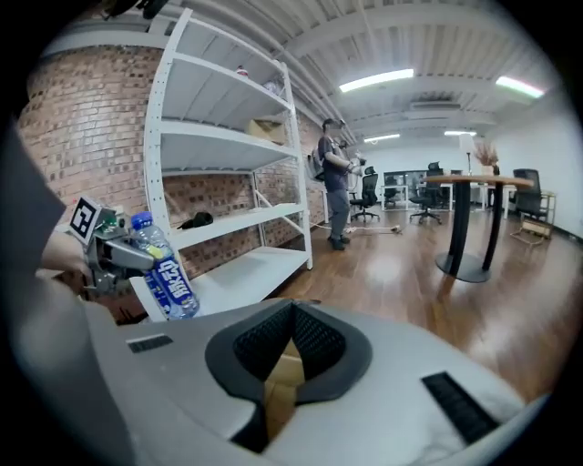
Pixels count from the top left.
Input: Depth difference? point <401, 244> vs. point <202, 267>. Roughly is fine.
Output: 37 cm, approximately.
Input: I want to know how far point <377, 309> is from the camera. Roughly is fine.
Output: I'd estimate 65 cm.
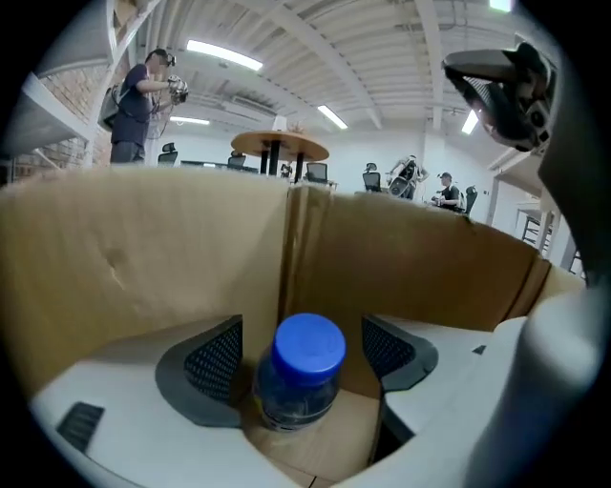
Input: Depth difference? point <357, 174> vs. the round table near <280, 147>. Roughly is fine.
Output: 285 cm, approximately.
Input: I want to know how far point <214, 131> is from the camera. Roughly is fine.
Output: I'd estimate 380 cm.
